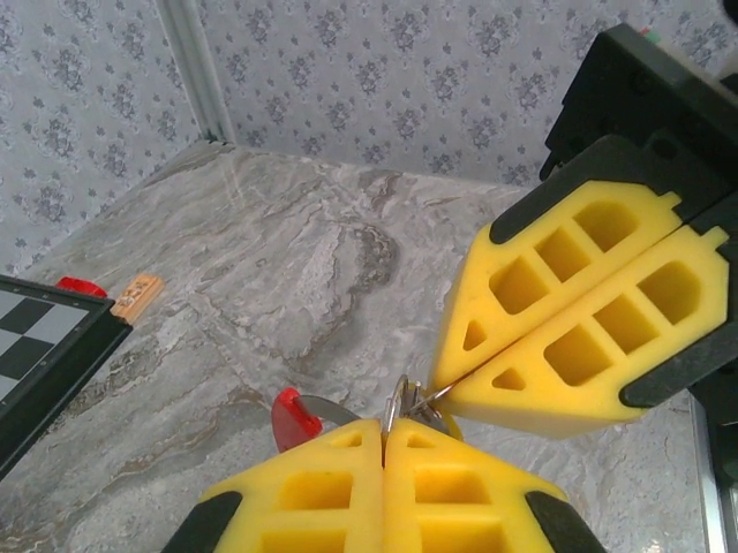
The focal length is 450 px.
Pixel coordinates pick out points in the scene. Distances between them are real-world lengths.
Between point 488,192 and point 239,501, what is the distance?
22.86 inches

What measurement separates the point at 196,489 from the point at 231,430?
50mm

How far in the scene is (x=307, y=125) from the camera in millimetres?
763

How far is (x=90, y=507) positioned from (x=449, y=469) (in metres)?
0.376

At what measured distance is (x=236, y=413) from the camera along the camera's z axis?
387mm

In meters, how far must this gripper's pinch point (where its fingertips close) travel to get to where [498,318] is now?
0.037

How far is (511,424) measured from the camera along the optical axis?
106 millimetres

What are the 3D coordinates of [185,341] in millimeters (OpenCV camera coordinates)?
(-188, 64, 448)

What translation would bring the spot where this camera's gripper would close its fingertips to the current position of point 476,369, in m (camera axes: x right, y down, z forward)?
(0.021, -0.015, 0.006)

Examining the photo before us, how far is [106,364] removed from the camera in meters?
0.432

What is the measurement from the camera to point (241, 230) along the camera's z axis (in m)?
0.574

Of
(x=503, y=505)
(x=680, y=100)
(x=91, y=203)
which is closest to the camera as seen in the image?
(x=503, y=505)

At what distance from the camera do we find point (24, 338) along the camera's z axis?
410 millimetres

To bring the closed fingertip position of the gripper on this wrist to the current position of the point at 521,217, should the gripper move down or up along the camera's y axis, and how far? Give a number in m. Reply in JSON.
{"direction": "up", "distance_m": 0.049}

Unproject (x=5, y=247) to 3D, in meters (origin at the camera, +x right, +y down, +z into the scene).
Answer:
(-0.452, -0.037, 0.547)

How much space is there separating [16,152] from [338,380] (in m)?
0.487

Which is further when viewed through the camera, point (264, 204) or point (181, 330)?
point (264, 204)

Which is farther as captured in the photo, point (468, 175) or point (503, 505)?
point (468, 175)

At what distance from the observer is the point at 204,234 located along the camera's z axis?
0.573m

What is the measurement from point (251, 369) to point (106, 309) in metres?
0.153

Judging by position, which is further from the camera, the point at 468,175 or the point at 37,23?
the point at 468,175

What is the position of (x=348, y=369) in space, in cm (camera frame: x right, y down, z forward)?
(-2.4, 8.4, 41.3)

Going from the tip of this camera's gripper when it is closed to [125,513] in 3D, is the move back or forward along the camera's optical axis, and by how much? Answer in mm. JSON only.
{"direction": "forward", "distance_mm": 239}

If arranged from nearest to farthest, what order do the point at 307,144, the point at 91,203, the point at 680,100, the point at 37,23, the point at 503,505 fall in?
the point at 503,505, the point at 680,100, the point at 37,23, the point at 91,203, the point at 307,144

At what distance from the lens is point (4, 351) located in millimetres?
400

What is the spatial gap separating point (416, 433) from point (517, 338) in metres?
0.031

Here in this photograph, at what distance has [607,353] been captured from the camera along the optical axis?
0.092 meters
